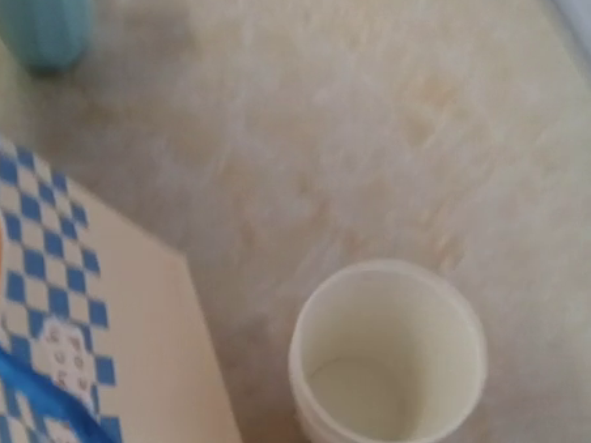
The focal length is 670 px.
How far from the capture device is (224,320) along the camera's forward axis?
1.399 feet

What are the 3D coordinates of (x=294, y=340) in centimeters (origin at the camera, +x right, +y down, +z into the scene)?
(0.0, 5.2, 29.1)

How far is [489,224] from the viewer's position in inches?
19.12

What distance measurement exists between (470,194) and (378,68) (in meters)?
0.139

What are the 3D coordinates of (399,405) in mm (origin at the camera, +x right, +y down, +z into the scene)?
(64, 114, 403)

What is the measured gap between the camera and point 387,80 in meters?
0.549

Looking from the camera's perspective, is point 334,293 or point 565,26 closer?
point 334,293

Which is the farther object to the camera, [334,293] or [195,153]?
[195,153]

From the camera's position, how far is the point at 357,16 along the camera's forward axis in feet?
1.927

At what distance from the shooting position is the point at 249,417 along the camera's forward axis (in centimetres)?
39.6

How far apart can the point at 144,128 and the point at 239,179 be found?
0.282 ft

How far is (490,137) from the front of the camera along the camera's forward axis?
52.9 centimetres

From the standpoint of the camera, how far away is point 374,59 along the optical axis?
0.561 meters

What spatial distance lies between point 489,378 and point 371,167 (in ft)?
0.583

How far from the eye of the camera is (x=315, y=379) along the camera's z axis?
1.350ft

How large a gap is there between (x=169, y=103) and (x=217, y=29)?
3.66 inches

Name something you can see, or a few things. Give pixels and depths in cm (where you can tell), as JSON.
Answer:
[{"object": "bag", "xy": [9, 326]}, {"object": "open white paper cup", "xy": [386, 361], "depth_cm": 39.4}]

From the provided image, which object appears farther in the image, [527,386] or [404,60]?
[404,60]
